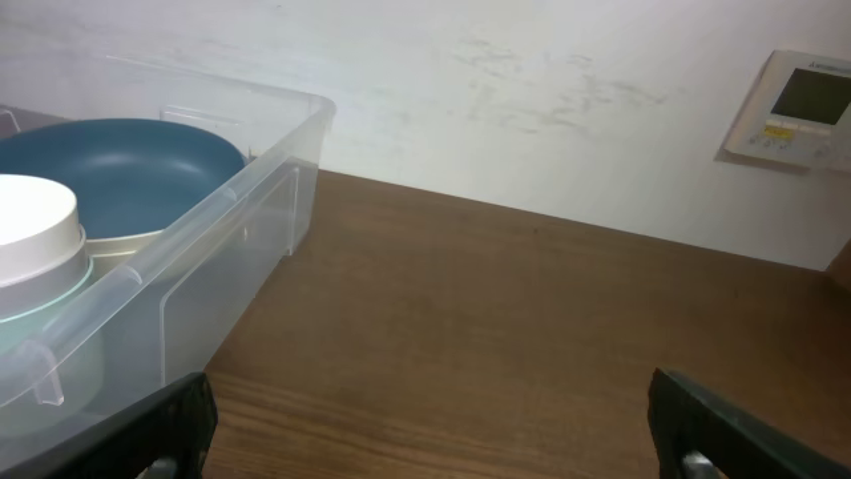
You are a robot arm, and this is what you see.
(1) how far is the blue bowl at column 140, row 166 away from the gripper tips
Use mm.
Solution: 448 mm
(2) how much left or right till im lined up with the container at column 152, row 318
Use mm.
Solution: Left 129 mm
(3) Would the hand remain short of the container at column 152, row 318 following a 60 mm forward move along its axis?
Solution: Yes
